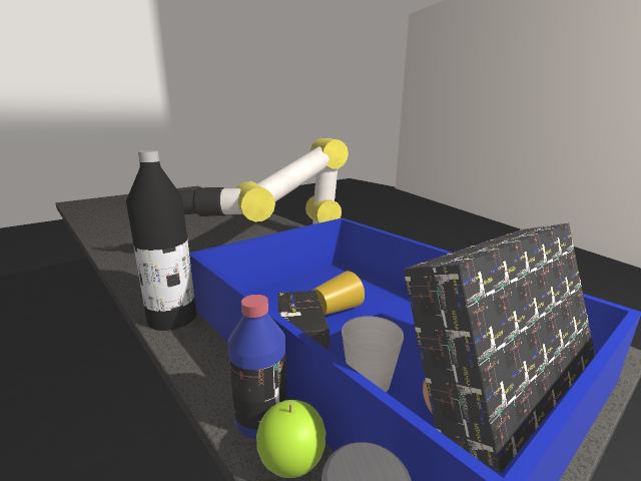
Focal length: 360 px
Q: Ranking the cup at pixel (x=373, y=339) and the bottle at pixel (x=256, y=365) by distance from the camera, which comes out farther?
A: The cup.
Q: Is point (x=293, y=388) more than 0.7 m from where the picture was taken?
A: No.
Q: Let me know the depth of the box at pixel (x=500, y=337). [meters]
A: About 0.338 m.
